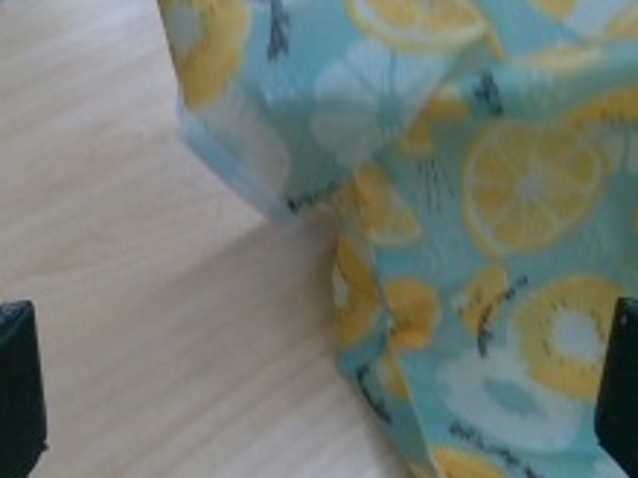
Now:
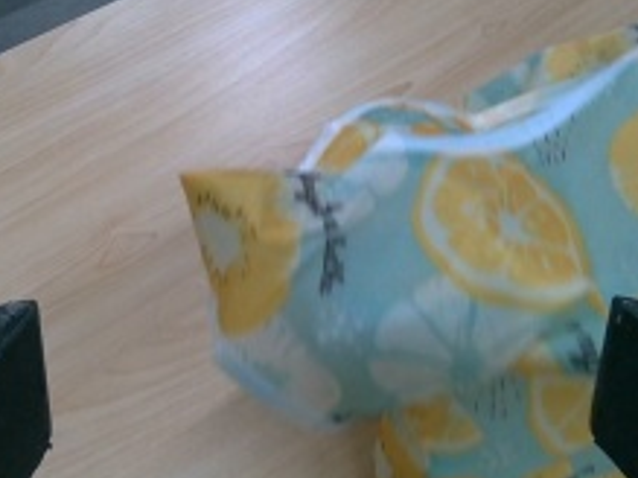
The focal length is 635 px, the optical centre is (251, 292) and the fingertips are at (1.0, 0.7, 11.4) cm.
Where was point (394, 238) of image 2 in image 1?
[329, 14]
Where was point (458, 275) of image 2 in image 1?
[381, 33]
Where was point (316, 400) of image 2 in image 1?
[270, 174]
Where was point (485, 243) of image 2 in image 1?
[402, 9]
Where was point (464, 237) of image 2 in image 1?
[386, 8]
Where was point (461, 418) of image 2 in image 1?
[401, 209]
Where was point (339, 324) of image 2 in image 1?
[283, 84]
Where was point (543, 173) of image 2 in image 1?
out of view
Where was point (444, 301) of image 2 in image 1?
[370, 56]
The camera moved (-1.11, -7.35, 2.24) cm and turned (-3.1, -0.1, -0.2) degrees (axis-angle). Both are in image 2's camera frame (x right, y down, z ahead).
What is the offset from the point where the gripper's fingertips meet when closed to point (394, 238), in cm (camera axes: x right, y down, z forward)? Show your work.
Same point in image 1: (329, 14)
Lens distortion: small
Without the rotation = (329, 14) rotated by (3.1, 0.1, 0.2) degrees = (333, -28)
Disparity in y = -28 - 238 = -266 px
Pixels from centre = -28 - 292 = -320 px
Depth = (focal length * move down - pixels from centre * move ahead) / disparity = (635 * (-7.35) - (-320) * 2.24) / (-266) = (-4667.25 - (-716.8)) / (-266) = -3950.45 / (-266) = 14.9 cm
Right of the camera = (x - centre x) * depth / focal length = (394 - 251) * 14.9 / 635 = 3.4 cm
Down from the camera = (y - centre y) * depth / focal length = (238 - 292) * 14.9 / 635 = -1.3 cm
Offset = (right, down, depth) - fingertips = (3.4, -1.3, 14.9) - (1.0, 0.7, 11.4) = (2.4, -2.0, 3.5) cm
Between the fingers? no
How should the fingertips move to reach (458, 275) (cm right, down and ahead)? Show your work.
Same point in image 1: (381, 33)
Lens distortion: small
Without the rotation = (381, 33) rotated by (3.1, 0.1, 0.2) degrees = (386, -8)
Disparity in y = -8 - 275 = -283 px
Pixels from centre = -8 - 292 = -300 px
Depth = (focal length * move down - pixels from centre * move ahead) / disparity = (635 * (-7.35) - (-300) * 2.24) / (-283) = (-4667.25 - (-672)) / (-283) = -3995.25 / (-283) = 14.1 cm
Right of the camera = (x - centre x) * depth / focal length = (458 - 251) * 14.1 / 635 = 4.6 cm
Down from the camera = (y - centre y) * depth / focal length = (275 - 292) * 14.1 / 635 = -0.4 cm
Offset = (right, down, depth) - fingertips = (4.6, -0.4, 14.1) - (1.0, 0.7, 11.4) = (3.6, -1.1, 2.7) cm
Between the fingers? no
